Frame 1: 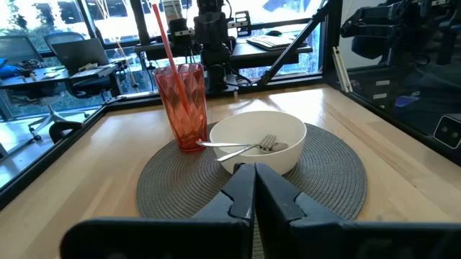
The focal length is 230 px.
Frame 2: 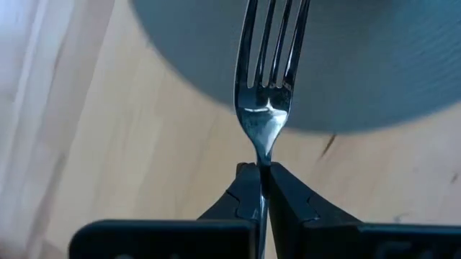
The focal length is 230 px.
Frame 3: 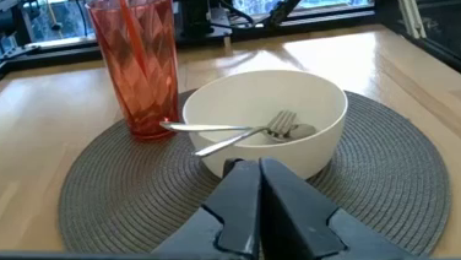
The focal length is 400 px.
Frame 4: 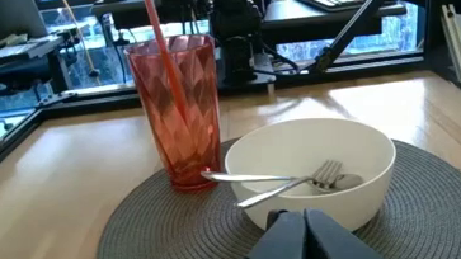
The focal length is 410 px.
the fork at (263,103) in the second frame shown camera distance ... 10 cm
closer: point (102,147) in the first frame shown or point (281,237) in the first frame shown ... Point (281,237) in the first frame shown
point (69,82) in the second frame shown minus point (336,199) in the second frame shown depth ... 5 cm
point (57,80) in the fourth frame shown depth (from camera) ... 201 cm
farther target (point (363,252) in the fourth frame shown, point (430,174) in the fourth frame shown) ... Point (430,174) in the fourth frame shown
